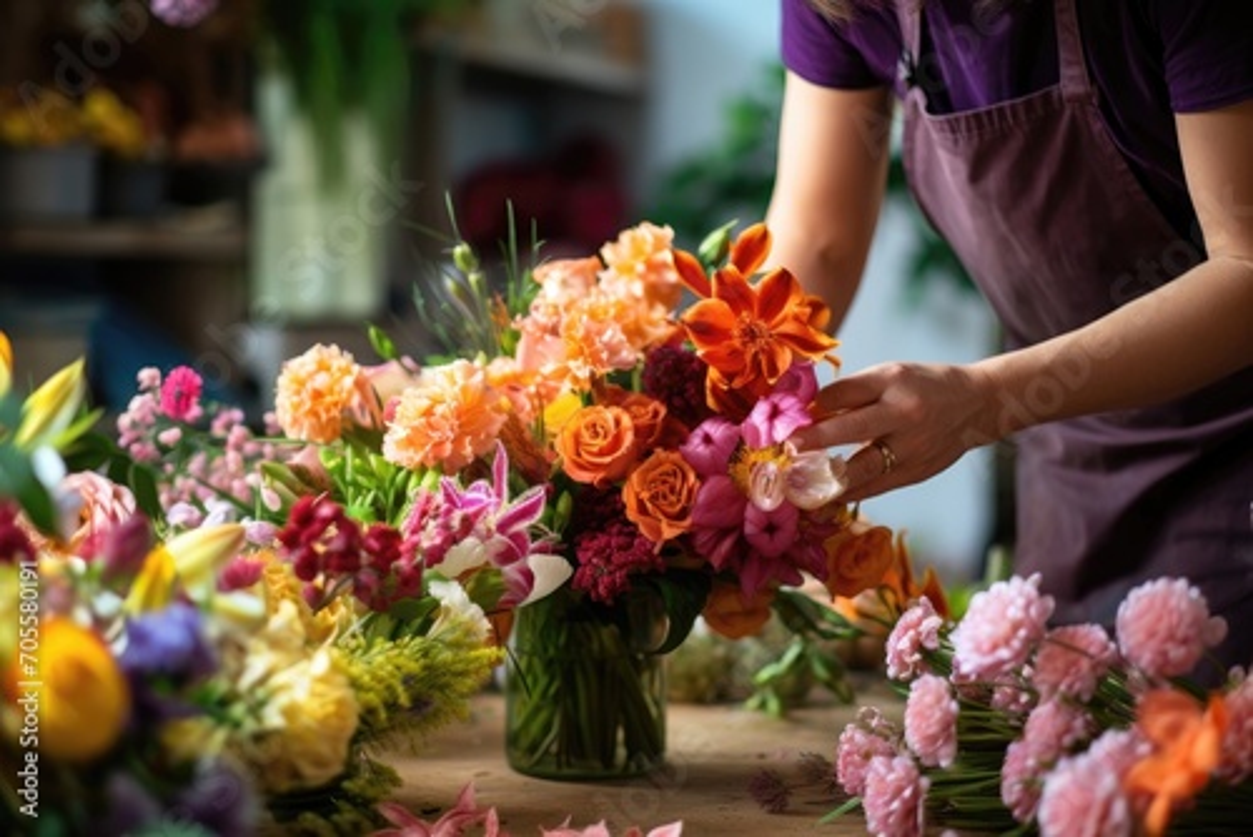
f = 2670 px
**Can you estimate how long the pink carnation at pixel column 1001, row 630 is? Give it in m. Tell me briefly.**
Physically, the pink carnation at pixel column 1001, row 630 is about 0.08 meters in length.

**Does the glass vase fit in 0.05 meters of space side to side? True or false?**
false

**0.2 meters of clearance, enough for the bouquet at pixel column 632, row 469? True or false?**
false

